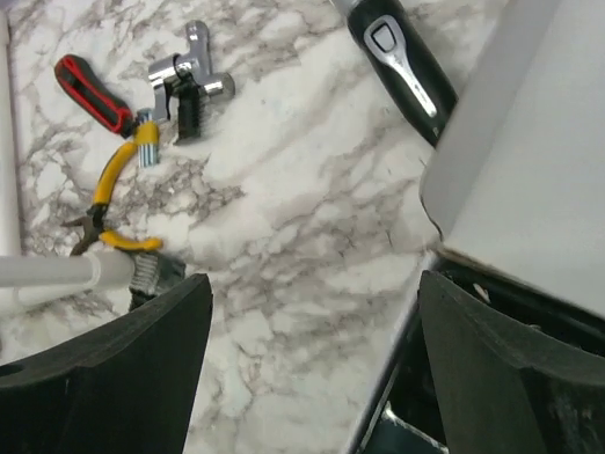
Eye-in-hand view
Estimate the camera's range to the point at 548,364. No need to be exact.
Approximately 7 centimeters.
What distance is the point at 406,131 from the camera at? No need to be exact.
It's roughly 33 centimeters from the lens.
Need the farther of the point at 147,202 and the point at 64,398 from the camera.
I think the point at 147,202.
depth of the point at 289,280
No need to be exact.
About 38 centimeters from the camera.
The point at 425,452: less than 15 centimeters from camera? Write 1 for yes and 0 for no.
0
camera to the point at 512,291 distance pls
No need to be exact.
Looks like 24 centimeters.
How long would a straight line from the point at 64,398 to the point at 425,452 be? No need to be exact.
I'd say 25 centimeters.
